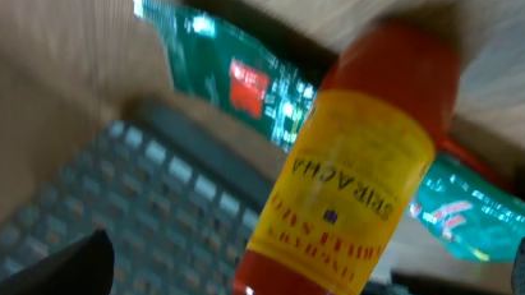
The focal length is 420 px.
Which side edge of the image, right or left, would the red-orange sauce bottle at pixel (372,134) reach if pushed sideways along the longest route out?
left
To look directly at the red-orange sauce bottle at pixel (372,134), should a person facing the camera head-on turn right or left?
left
